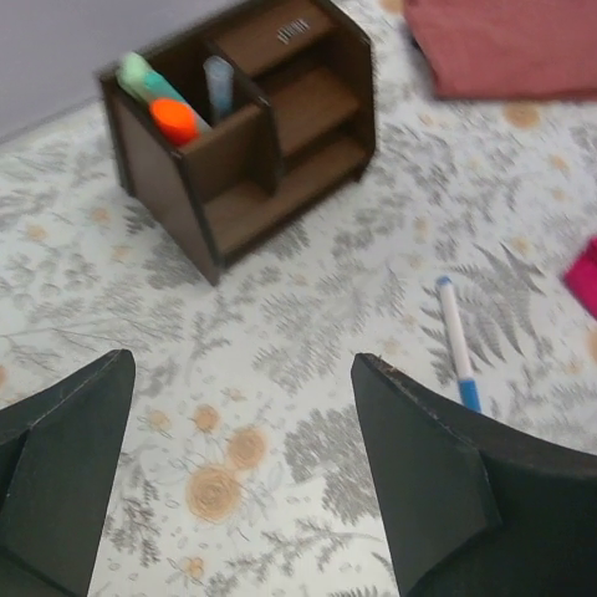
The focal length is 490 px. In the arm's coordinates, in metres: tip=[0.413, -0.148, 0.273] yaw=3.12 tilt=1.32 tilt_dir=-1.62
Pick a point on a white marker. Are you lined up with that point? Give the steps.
White marker: at (468, 388)
Spot straight below the gripper: (222, 463)
Error right in the picture: about 0.201 m
Error up in the picture: about 0.059 m
Picture right, in the arm's axes = (cos(yaw), sin(yaw)) = (cos(3.12), sin(3.12)) = (-1.000, 0.022)
Picture up, in the arm's axes = (-sin(yaw), cos(yaw)) = (-0.022, -1.000)
Move = error right * picture right + error up * picture up = 0.201 * (-1.000, 0.022) + 0.059 * (-0.022, -1.000) = (-0.202, -0.055) m
Goal = tip + move = (0.413, -0.148) + (-0.202, -0.055) = (0.211, -0.203) m
Length of the move = sqrt((-0.202)^2 + (-0.055)^2) = 0.209 m
Lined up (within 0.02 m)? 0.209 >= 0.02, so no
